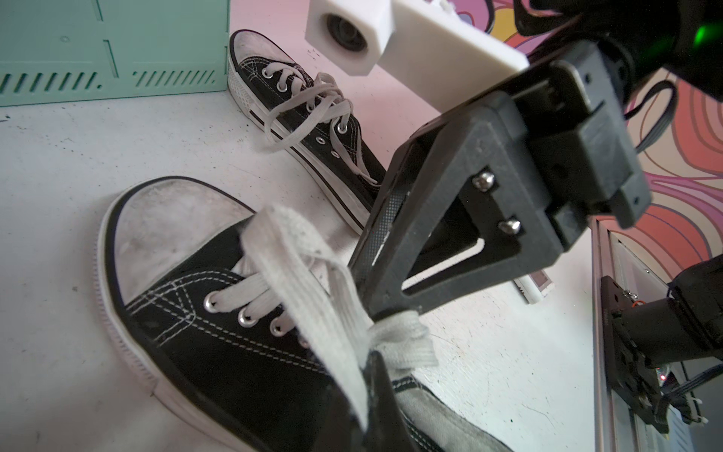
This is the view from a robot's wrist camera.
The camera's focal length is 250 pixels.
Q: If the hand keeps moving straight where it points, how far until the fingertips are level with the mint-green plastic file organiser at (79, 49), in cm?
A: 12.5
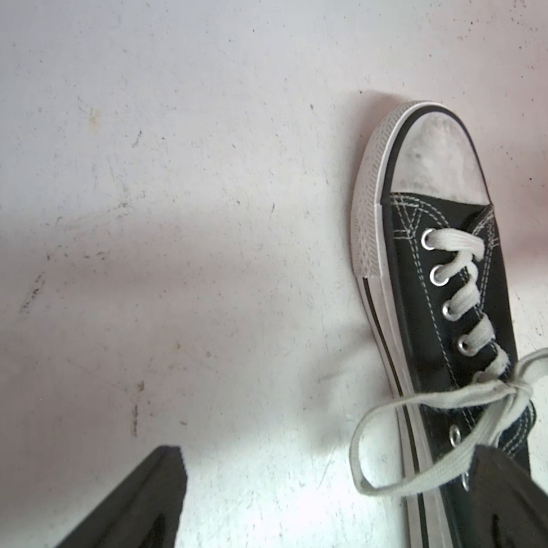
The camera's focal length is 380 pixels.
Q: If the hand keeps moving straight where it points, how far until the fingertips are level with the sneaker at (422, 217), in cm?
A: 10.2
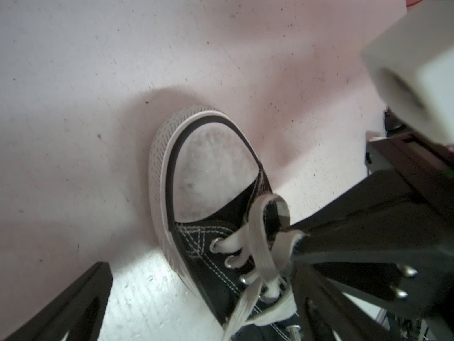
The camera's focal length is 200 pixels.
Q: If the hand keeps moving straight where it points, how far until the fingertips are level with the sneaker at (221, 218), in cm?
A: 2.3
